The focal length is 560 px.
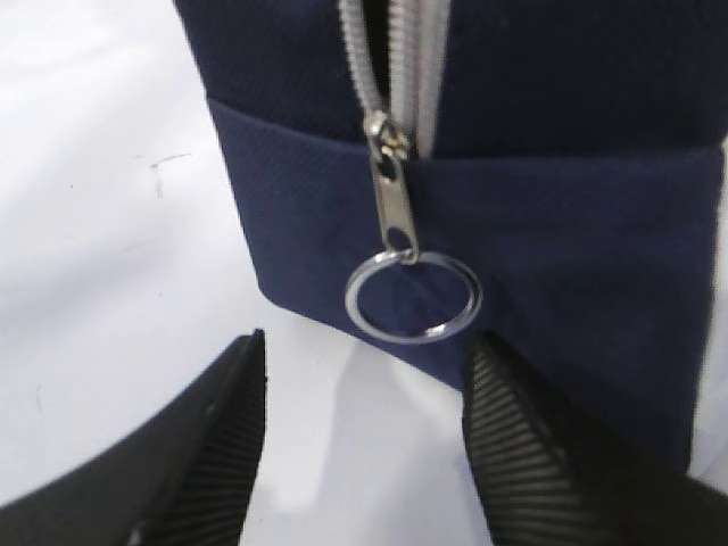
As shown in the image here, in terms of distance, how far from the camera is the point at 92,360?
204 millimetres

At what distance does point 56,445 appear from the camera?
18.3cm

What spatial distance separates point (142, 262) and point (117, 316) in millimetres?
29

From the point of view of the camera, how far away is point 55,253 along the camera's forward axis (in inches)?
9.88

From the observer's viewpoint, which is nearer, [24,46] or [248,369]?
[248,369]

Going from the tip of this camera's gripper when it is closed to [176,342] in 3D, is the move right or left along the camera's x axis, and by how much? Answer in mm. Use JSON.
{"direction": "left", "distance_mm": 68}

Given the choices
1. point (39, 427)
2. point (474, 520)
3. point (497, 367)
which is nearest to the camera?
point (497, 367)

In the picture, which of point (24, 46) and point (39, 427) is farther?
point (24, 46)

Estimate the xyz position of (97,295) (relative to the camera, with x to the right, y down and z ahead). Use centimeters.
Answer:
(-10.9, 1.7, 22.8)

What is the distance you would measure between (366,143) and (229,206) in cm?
16.1

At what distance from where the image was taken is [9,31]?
459 millimetres

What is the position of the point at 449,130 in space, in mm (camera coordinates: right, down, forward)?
(14, -21, 94)

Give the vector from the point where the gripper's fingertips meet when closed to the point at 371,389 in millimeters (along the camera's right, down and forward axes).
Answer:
(3, 19, 58)

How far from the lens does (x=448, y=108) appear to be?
0.090 metres

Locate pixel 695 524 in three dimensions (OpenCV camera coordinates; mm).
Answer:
(34, 28, 58)

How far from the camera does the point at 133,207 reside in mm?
264

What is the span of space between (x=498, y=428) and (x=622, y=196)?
0.045 m

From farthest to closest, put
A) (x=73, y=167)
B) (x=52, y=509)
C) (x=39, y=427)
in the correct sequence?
1. (x=73, y=167)
2. (x=39, y=427)
3. (x=52, y=509)

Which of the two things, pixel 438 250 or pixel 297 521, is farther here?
pixel 297 521

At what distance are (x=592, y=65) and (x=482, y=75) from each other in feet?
0.050

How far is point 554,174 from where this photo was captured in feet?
0.317

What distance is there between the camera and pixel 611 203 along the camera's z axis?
0.319ft

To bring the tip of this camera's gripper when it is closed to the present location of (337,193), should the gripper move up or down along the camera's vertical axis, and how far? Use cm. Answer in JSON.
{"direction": "up", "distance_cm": 3.8}

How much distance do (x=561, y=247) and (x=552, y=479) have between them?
0.161 feet

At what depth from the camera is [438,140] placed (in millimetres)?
96

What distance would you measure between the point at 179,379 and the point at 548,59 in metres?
0.160

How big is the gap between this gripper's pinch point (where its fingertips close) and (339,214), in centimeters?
3.5
